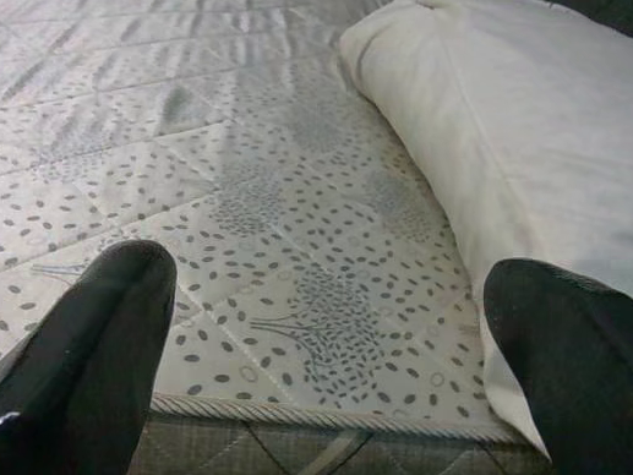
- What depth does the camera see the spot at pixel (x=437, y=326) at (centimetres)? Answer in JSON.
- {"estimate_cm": 37.1}
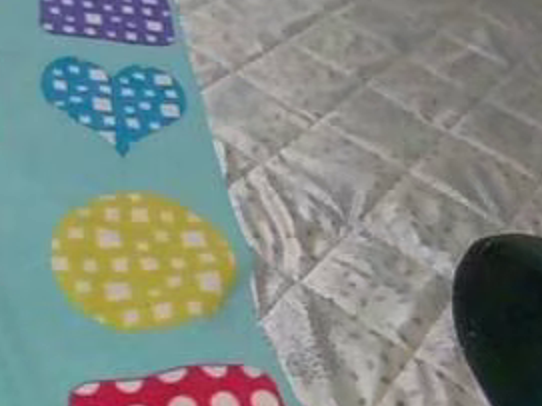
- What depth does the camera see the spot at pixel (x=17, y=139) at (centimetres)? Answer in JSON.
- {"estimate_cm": 61.6}
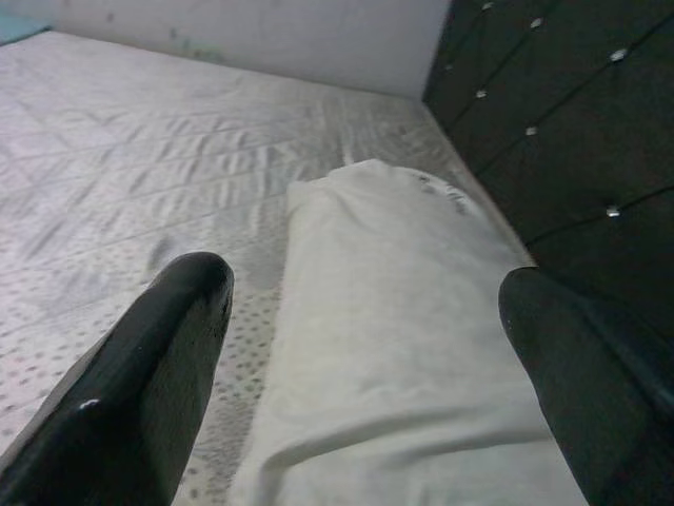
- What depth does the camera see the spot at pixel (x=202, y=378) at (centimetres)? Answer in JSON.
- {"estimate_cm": 8.5}
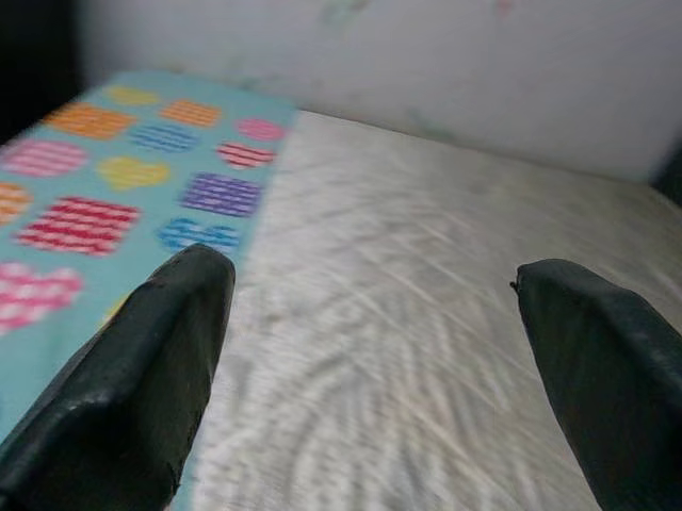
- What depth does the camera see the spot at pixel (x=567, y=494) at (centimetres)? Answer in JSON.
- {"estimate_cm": 49.6}
